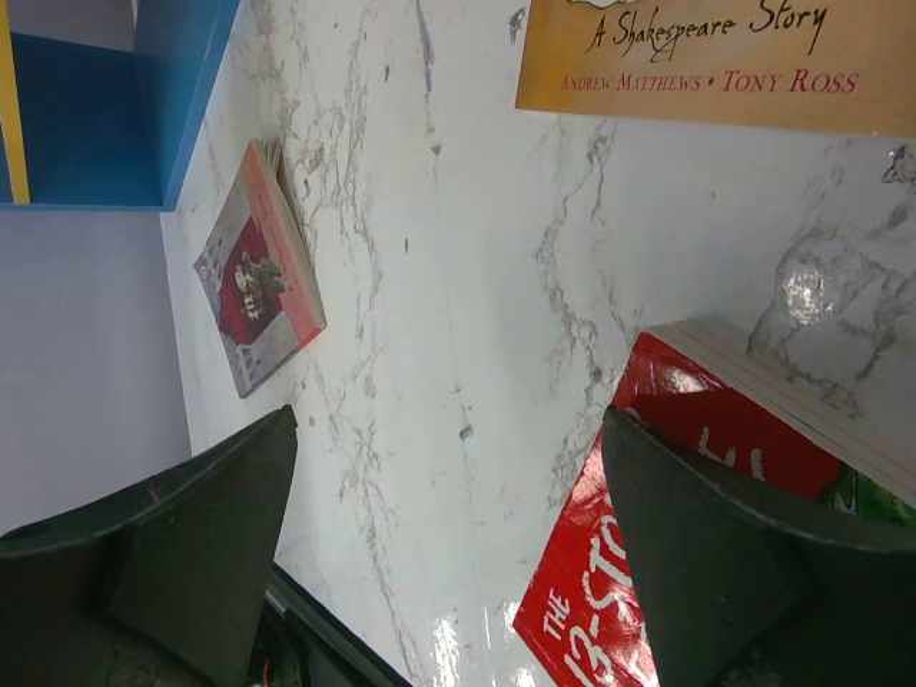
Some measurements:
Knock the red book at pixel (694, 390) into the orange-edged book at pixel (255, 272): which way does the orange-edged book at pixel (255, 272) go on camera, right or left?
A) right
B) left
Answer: B
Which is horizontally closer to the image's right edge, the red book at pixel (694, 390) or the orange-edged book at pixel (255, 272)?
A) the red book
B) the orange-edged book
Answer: A
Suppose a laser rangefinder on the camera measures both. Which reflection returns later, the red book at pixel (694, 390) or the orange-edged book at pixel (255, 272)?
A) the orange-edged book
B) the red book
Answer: A
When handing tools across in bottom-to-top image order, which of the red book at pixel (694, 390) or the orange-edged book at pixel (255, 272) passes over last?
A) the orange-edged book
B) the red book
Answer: A
